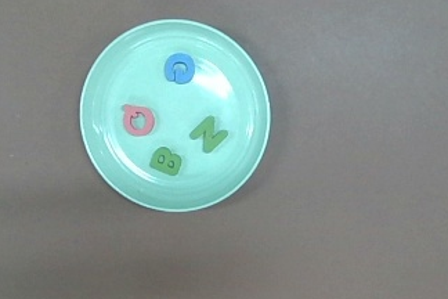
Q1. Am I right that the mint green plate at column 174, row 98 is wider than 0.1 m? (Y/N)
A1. Y.

